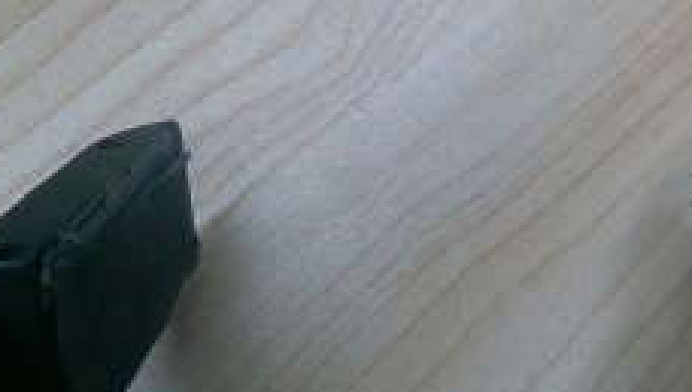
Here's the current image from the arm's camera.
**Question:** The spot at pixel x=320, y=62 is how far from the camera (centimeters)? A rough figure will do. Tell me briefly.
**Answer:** 12 centimetres from the camera.

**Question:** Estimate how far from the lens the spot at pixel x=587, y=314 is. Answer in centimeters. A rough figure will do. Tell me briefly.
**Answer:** Close to 10 centimetres.

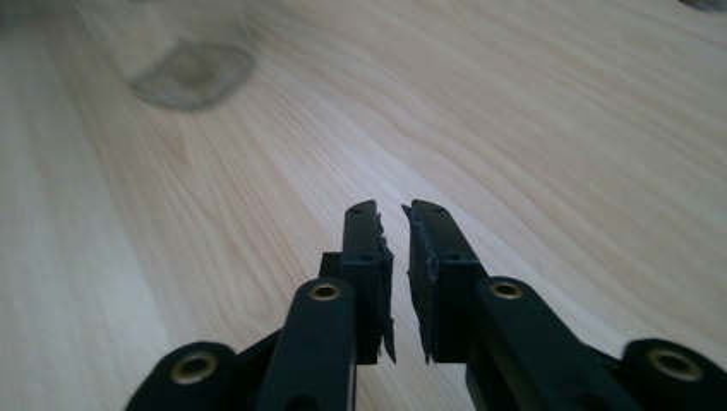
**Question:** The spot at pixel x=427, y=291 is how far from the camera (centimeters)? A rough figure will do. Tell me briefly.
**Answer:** 8 centimetres from the camera.

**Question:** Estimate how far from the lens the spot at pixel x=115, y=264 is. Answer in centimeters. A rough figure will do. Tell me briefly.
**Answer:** Close to 17 centimetres.

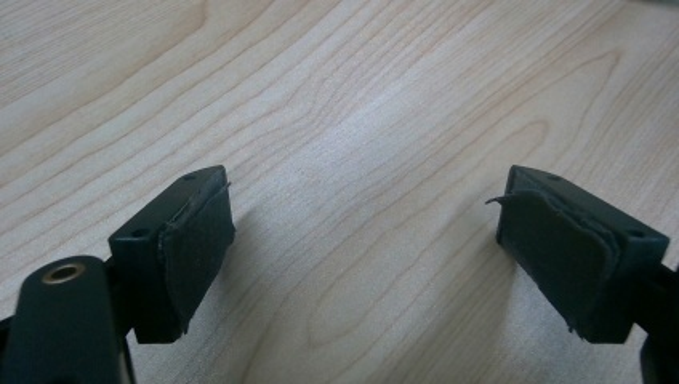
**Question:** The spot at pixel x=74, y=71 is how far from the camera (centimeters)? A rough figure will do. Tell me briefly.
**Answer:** 14 centimetres from the camera.

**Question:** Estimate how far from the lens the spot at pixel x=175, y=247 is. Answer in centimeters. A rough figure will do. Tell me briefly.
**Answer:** Close to 7 centimetres.

